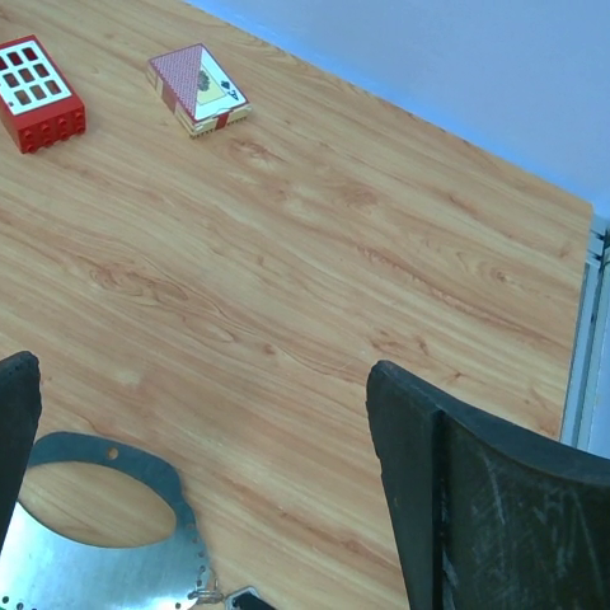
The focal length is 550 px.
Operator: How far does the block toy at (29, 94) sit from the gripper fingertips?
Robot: 412 mm
